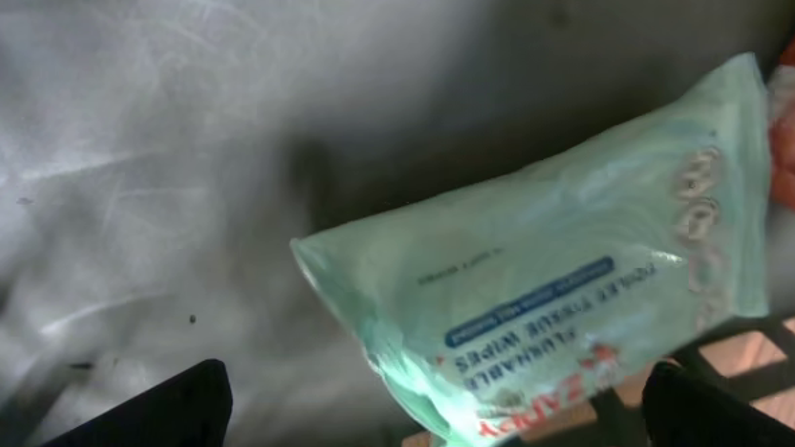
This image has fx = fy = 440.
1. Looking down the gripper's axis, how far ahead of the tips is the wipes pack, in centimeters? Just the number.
2.2
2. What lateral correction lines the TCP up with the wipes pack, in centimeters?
right 2.7
